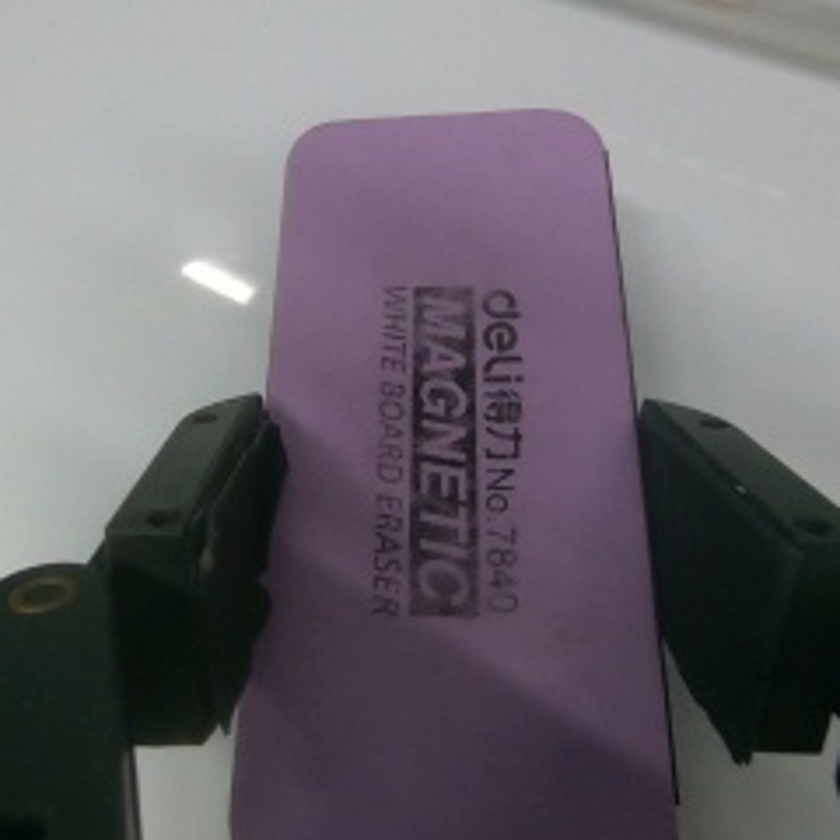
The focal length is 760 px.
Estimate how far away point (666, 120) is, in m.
0.152
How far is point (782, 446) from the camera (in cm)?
12.7
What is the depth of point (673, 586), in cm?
8.3
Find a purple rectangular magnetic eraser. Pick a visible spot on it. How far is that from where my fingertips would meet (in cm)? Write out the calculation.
Where the fingertips would meet: at (433, 463), depth ≈ 11.2 cm
Purple rectangular magnetic eraser: at (453, 719), depth ≈ 8.0 cm
Ahead = object depth − fingertip depth = 8.0 − 11.2 = -3.2 cm
Right of the fingertips ≈ 0.0 cm
Down from the fingertips ≈ 2.5 cm
Distance = √(ahead² + right² + down²) = √((-3.2)² + 0.0² + 2.5²) = 4.1 cm
